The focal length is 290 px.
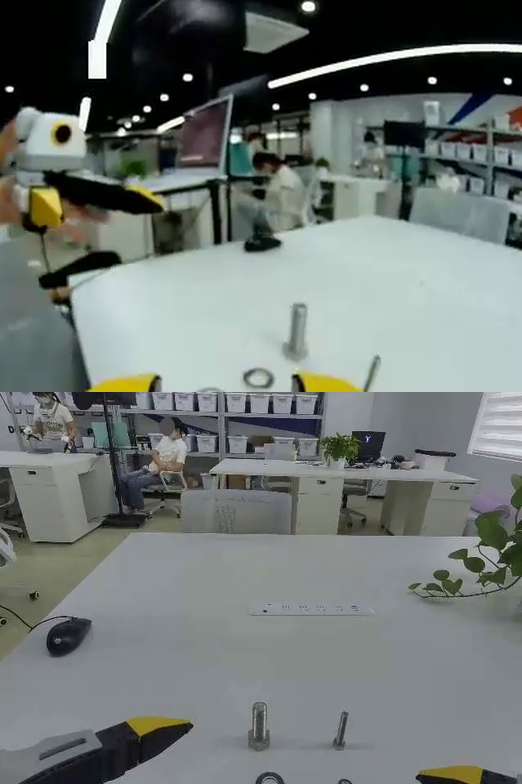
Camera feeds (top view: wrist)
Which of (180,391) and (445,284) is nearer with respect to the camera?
(180,391)

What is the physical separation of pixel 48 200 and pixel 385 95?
5864mm

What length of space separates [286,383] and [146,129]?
5.035m

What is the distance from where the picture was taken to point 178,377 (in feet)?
0.886

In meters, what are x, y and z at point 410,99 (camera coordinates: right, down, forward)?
(2.808, -1.891, 4.751)

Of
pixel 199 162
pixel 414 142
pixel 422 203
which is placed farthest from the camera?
pixel 414 142

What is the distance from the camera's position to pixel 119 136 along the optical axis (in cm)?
453.0

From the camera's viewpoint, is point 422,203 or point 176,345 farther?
point 422,203

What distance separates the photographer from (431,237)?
913 millimetres

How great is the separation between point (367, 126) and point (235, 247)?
4849mm

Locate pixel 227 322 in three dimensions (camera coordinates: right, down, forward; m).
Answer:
(-0.047, 0.184, 0.397)

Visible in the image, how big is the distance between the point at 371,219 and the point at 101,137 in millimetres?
4705

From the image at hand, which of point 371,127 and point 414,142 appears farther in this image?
point 371,127

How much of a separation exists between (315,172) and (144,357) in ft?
11.879

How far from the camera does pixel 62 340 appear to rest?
28.4 centimetres

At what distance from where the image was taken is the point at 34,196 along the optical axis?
175 millimetres

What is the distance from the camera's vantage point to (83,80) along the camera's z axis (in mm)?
3767

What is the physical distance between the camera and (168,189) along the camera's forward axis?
87.0cm

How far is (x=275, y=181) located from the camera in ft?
8.820

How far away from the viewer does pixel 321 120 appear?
5516mm

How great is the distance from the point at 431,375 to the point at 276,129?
5.620 m

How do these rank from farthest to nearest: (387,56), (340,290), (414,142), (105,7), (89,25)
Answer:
(387,56)
(414,142)
(89,25)
(105,7)
(340,290)

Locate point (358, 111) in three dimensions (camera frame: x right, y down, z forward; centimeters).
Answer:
(192.4, -169.9, 538.2)
